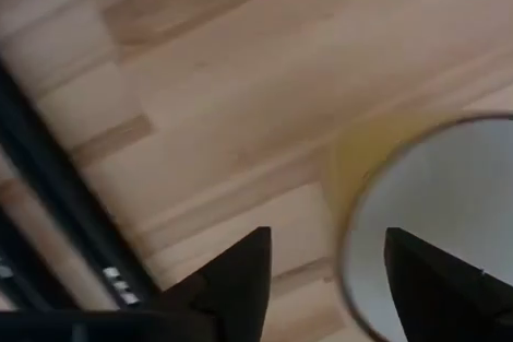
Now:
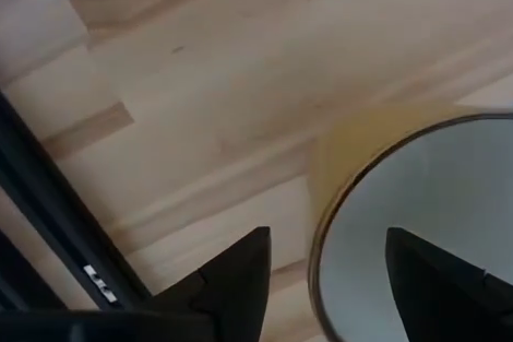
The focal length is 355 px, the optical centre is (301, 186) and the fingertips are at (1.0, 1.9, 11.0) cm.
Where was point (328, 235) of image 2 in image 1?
[347, 234]
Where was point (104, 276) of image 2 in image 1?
[125, 279]
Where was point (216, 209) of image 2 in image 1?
[231, 213]
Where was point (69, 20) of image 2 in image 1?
[98, 39]
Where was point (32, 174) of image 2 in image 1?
[61, 180]
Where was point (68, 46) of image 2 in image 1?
[97, 62]
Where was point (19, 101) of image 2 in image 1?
[50, 112]
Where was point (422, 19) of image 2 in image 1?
[425, 37]
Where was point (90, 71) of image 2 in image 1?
[117, 84]
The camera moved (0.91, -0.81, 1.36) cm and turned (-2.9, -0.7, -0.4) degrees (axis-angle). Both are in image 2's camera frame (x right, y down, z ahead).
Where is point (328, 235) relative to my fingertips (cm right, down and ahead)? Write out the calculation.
In image 1: (347, 234)
Lens distortion: small
With the camera's turn undone = (347, 234) rotated by (2.9, 0.7, 0.4) degrees = (351, 216)
Shift in x = 351 − 328 = 23 px
Pixels from centre = 351 − 301 = 50 px
Depth = (focal length × move right − pixels from centre × move ahead) ÷ shift = (355 × 0.91 − 50 × 1.36) ÷ 23 = (323.05 − 68) ÷ 23 = 255.05 ÷ 23 = 11.1 cm
Right of the camera = (x − centre x) × depth ÷ focal length = (328 − 301) × 11.1 ÷ 355 = 0.8 cm
Down from the camera = (y − centre y) × depth ÷ focal length = (235 − 186) × 11.1 ÷ 355 = 1.5 cm
From the fingertips = (right, down, depth) − fingertips = (0.8, 1.5, 11.1) − (1.0, 1.9, 11.0) = (-0.2, -0.4, 0.1) cm
If I closed now, would that point be between the fingertips? yes
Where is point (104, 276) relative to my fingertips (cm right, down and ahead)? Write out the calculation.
In image 1: (125, 279)
Lens distortion: small
With the camera's turn undone = (125, 279) rotated by (2.9, 0.7, 0.4) degrees = (132, 258)
Shift in x = 132 − 104 = 28 px
Pixels from centre = 132 − 301 = -169 px
Depth = (focal length × move right − pixels from centre × move ahead) ÷ shift = (355 × 0.91 − (-169) × 1.36) ÷ 28 = (323.05 − (-229.84)) ÷ 28 = 552.89 ÷ 28 = 19.7 cm
Right of the camera = (x − centre x) × depth ÷ focal length = (104 − 301) × 19.7 ÷ 355 = -10.9 cm
Down from the camera = (y − centre y) × depth ÷ focal length = (276 − 186) × 19.7 ÷ 355 = 5.0 cm
From the fingertips = (right, down, depth) − fingertips = (-10.9, 5.0, 19.7) − (1.0, 1.9, 11.0) = (-11.9, 3.1, 8.7) cm
If I closed now, would that point be between the fingertips? no
